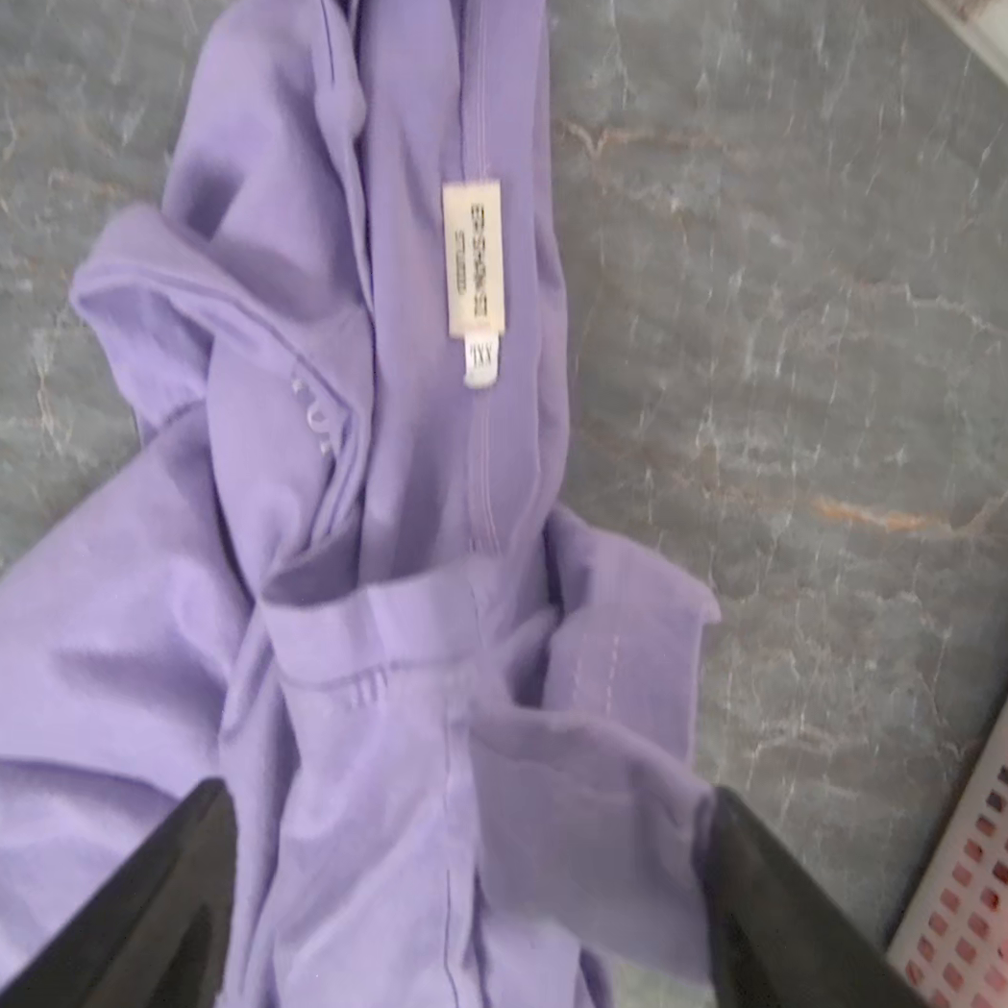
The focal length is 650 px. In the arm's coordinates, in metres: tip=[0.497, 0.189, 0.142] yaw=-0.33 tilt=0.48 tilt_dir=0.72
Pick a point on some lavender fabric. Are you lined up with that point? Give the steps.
Lavender fabric: pixel (325, 613)
Where the gripper would land: (398, 677)
Gap right in the picture ≈ -0.016 m
Gap up in the picture ≈ 0.013 m
Picture right, in the arm's axes = (cos(yaw), sin(yaw)) = (cos(-0.33), sin(-0.33)) = (0.946, -0.324)
Picture up, in the arm's axes = (-sin(yaw), cos(yaw)) = (0.324, 0.946)
Move = gap right × picture right + gap up × picture up = -0.016 × (0.946, -0.324) + 0.013 × (0.324, 0.946) = (-0.011, 0.017) m
Goal = tip + move = (0.497, 0.189) + (-0.011, 0.017) = (0.486, 0.206) m
Length of the move = √((-0.011)² + 0.017²) = 0.02025 m
Lined up (within 0.02 m)? 0.02025 ≥ 0.02, so no
